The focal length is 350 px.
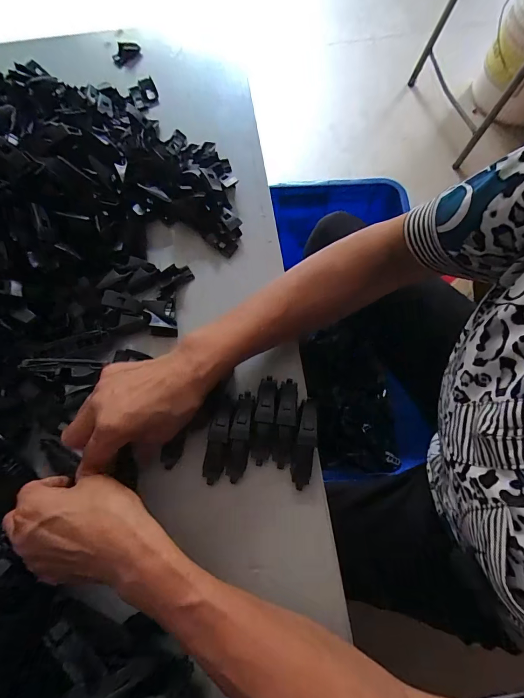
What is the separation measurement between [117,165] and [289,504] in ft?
1.306

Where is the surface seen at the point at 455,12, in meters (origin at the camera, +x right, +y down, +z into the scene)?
(0.581, -1.013, 1.060)

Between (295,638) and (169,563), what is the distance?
0.095m

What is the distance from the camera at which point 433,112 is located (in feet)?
3.932

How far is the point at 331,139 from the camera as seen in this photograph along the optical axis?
1298 mm

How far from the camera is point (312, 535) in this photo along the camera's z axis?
0.309 meters

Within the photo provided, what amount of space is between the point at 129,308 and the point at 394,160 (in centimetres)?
129.8

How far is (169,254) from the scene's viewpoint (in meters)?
0.393

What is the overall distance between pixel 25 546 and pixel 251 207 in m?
0.383

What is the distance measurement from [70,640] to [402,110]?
4.959ft

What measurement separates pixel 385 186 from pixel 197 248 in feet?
1.726

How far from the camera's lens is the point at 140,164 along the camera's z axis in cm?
40.2

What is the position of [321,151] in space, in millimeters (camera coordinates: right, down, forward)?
(218, -718, 1282)

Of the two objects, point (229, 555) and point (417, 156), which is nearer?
point (229, 555)

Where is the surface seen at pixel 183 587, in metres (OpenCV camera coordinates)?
(-0.050, 0.153, 0.226)

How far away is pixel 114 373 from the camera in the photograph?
29.8cm

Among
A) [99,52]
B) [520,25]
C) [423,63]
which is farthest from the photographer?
[423,63]

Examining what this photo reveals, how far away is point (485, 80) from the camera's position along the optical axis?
1.124 meters

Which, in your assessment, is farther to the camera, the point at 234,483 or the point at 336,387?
the point at 336,387

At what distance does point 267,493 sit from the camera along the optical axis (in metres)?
0.321

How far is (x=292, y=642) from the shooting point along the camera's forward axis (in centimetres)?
22.5

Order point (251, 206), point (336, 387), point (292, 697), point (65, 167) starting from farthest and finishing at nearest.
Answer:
point (336, 387) → point (251, 206) → point (65, 167) → point (292, 697)

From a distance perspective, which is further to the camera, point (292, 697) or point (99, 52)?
point (99, 52)
